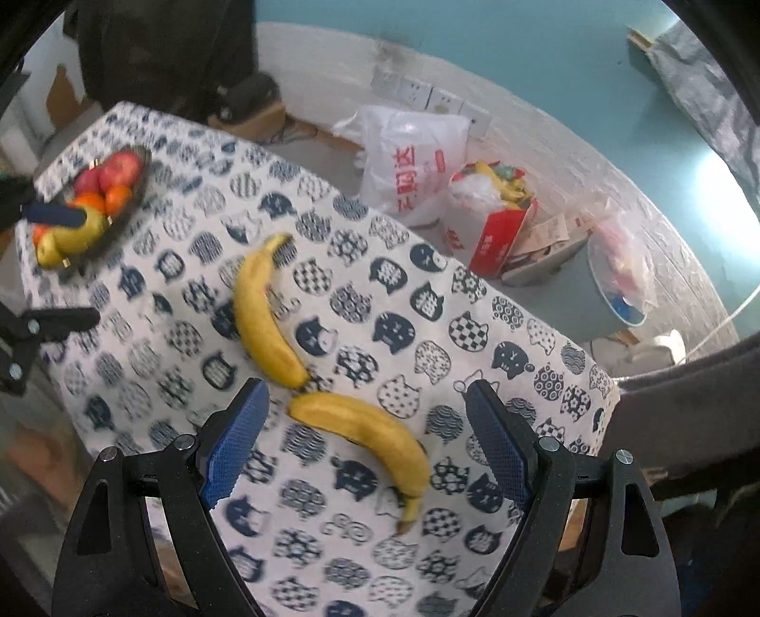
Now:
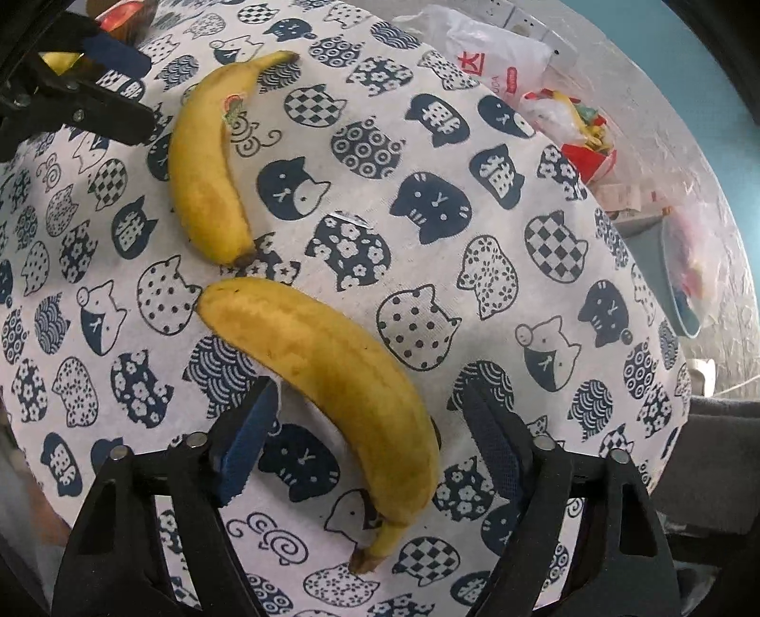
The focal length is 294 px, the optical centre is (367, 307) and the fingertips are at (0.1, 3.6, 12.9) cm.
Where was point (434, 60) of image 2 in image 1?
[378, 225]
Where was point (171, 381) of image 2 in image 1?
[274, 454]
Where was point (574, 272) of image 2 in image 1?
[482, 344]
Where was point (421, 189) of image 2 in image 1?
[386, 323]
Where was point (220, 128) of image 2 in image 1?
[268, 310]
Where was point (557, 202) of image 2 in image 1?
[465, 306]
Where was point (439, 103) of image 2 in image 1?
[386, 262]
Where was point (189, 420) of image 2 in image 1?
[290, 472]
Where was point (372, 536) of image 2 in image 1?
[403, 510]
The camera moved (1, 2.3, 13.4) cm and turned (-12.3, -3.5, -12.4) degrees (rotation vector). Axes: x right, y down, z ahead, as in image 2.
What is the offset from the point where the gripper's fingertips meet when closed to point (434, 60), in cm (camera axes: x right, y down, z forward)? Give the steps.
Same point in image 1: (378, 225)
Lens distortion: too large to triangulate
Estimated depth ≈ 13.9 cm
Right of the camera ≈ 4.5 cm
Down from the camera ≈ -16.4 cm
From the fingertips = (right, down, depth) - fingertips = (4.5, -16.4, 13.9) - (0.1, 3.6, 12.9) = (4.4, -20.0, 1.0) cm
Between the fingers? no
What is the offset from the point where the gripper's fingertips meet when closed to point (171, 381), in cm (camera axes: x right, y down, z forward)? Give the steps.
Same point in image 1: (274, 454)
Lens distortion: too large to triangulate
Estimated depth ≈ 11.8 cm
Right of the camera ≈ -9.7 cm
Down from the camera ≈ 3.7 cm
From the fingertips = (right, down, depth) - fingertips = (-9.7, 3.7, 11.8) - (0.1, 3.6, 12.9) = (-9.8, 0.1, -1.1) cm
Between the fingers? no
